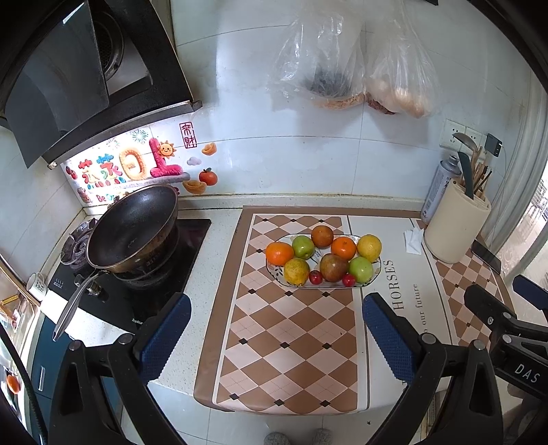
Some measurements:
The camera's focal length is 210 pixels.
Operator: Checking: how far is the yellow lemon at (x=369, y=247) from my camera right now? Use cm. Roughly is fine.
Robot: ~44 cm
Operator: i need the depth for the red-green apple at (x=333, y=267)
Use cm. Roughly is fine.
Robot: ~42 cm
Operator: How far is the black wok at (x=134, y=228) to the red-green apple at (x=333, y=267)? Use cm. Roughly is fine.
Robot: ~57 cm
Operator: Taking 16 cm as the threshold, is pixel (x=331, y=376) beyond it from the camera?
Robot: yep
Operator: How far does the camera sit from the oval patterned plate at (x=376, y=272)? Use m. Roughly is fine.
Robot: ~0.44 m
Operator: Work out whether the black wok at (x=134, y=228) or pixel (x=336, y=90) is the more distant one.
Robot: the black wok at (x=134, y=228)
